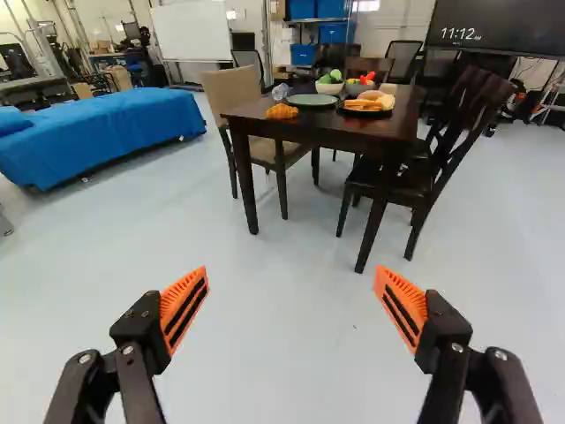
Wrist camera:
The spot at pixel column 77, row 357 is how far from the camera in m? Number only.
0.10
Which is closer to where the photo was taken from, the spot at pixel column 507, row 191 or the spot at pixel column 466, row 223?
spot at pixel column 466, row 223
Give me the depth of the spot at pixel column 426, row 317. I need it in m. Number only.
0.12
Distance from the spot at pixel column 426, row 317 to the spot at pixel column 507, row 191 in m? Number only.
2.31
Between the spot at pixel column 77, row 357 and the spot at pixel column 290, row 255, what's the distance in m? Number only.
1.13
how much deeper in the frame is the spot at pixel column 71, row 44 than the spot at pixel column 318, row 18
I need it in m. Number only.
1.94
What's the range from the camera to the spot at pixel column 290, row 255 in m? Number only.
1.22
